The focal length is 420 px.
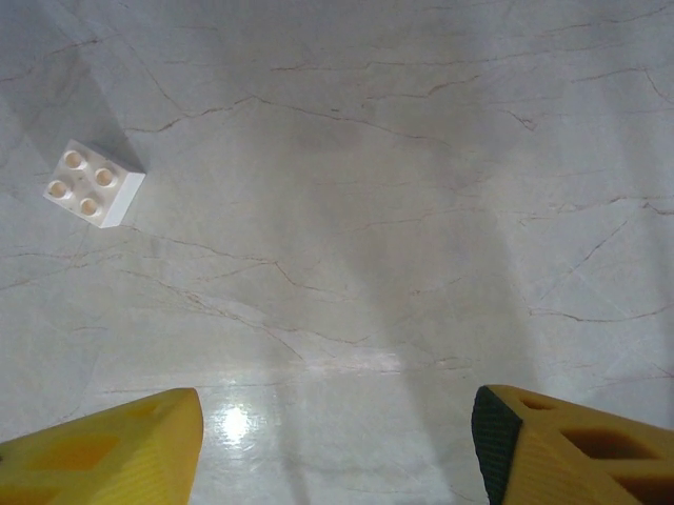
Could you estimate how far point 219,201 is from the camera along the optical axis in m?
0.218

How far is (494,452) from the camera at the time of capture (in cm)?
8.4

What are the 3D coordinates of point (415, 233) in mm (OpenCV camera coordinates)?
(45, -11, 222)

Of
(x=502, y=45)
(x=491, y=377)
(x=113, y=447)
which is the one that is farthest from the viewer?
(x=491, y=377)

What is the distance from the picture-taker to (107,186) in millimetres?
193

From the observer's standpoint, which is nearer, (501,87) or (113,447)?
(113,447)

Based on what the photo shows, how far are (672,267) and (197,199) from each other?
0.262 m

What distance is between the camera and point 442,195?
0.720 feet

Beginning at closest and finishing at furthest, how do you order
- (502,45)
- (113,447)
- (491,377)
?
(113,447)
(502,45)
(491,377)

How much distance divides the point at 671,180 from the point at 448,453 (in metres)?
0.195

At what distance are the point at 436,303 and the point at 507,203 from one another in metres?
0.066

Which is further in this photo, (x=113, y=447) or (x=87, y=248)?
(x=87, y=248)

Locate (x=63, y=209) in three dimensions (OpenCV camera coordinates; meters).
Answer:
(-0.142, -0.023, 0.216)

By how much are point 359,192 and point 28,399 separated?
21.8 centimetres

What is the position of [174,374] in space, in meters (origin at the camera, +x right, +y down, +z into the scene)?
(-0.088, 0.067, 0.231)

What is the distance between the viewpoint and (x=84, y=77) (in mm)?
207

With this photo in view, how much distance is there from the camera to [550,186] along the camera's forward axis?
0.220 metres

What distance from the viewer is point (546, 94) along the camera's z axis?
0.213 meters

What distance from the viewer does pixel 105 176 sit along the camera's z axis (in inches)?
7.63

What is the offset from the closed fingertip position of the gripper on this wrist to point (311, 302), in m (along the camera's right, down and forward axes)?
(-0.013, -0.009, 0.134)

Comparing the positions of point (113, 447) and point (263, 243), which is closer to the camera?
point (113, 447)

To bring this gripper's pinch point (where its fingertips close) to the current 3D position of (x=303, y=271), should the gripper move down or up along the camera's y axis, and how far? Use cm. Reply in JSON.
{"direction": "up", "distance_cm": 2.5}

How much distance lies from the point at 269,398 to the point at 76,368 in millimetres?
109

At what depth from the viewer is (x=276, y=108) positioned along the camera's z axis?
21.2 cm

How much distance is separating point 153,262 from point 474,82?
0.193m

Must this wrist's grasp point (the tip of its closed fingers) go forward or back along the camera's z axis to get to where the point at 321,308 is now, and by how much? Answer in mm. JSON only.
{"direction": "forward", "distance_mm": 134}

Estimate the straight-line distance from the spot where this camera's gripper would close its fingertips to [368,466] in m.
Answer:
0.174
